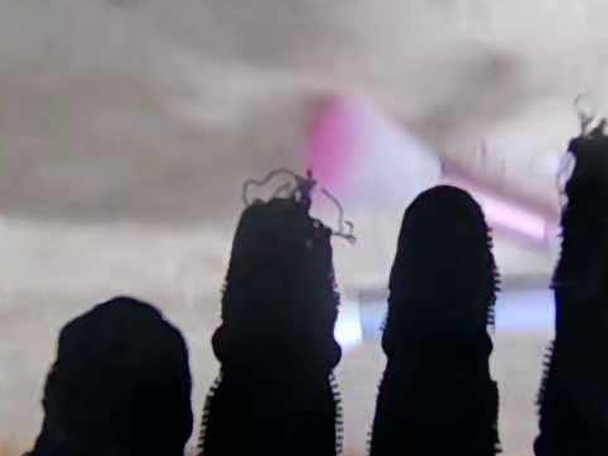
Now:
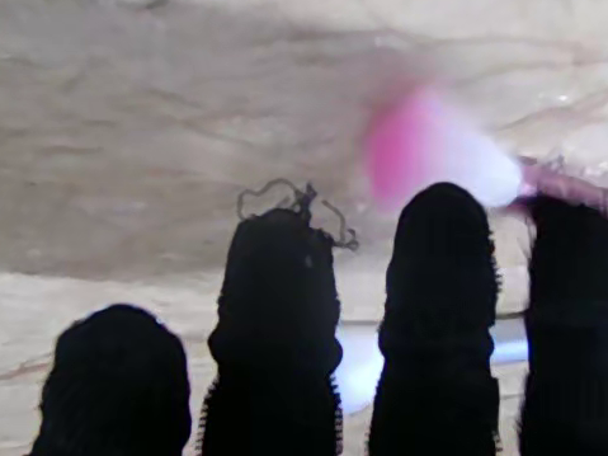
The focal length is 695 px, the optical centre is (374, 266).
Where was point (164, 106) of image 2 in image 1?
[119, 88]
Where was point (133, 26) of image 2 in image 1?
[91, 17]
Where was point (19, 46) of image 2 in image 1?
out of view
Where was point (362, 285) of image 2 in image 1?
hidden
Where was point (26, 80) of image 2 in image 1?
out of view
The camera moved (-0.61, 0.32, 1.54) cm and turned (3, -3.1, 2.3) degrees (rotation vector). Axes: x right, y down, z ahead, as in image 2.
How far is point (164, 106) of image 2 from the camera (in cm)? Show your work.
Match in image 1: (119, 88)
Lens distortion: small
Corrected for the turn = (119, 88) rotated by (-3, 3.1, -2.3) degrees = (158, 138)
Disparity in y = 138 − 106 = 32 px
Pixels from centre = 138 − 266 = -128 px
Depth = (focal length × move down − pixels from centre × move ahead) / disparity = (695 × 0.32 − (-128) × 1.54) / 32 = (222.4 − (-197.12)) / 32 = 419.52 / 32 = 13.1 cm
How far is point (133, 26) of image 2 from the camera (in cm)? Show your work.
Match in image 1: (91, 17)
Lens distortion: small
Corrected for the turn = (91, 17) rotated by (-3, 3.1, -2.3) degrees = (130, 72)
Disparity in y = 72 − 26 = 46 px
Pixels from centre = 72 − 266 = -194 px
Depth = (focal length × move down − pixels from centre × move ahead) / disparity = (695 × 0.32 − (-194) × 1.54) / 46 = (222.4 − (-298.76)) / 46 = 521.16 / 46 = 11.3 cm
